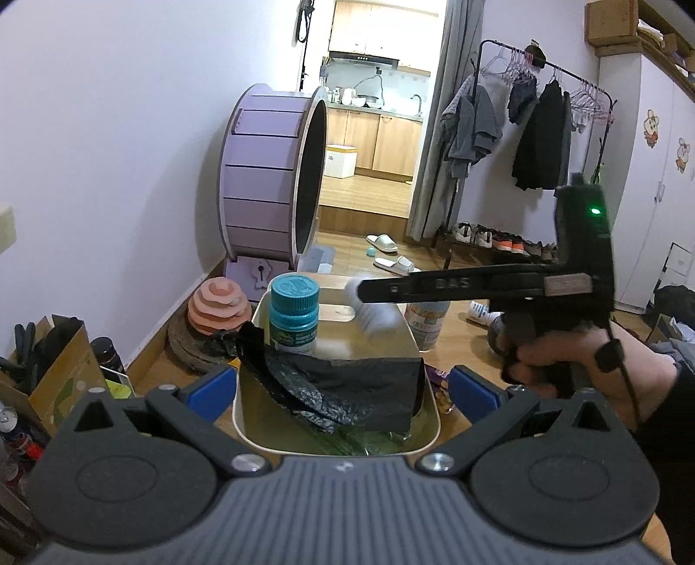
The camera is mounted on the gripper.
viewer distance to the teal-capped bottle (inches): 11.3
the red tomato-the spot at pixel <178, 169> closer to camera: Not in view
purple wheel position in the image: <278, 183>
